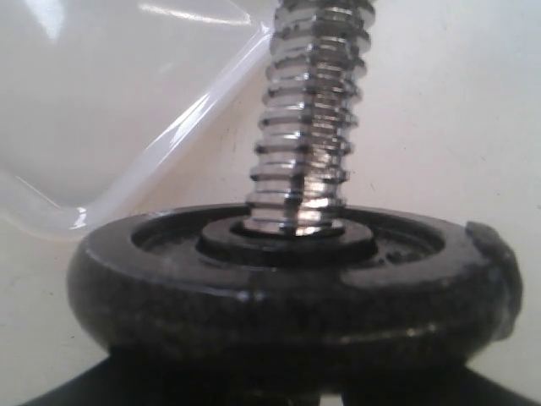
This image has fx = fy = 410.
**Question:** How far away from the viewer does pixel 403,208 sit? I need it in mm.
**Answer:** approximately 226 millimeters

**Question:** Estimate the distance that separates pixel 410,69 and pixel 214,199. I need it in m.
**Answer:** approximately 0.154 meters

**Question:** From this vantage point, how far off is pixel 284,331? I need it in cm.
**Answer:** approximately 6.0 centimeters

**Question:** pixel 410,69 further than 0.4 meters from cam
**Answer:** no

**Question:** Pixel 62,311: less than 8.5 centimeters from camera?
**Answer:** no

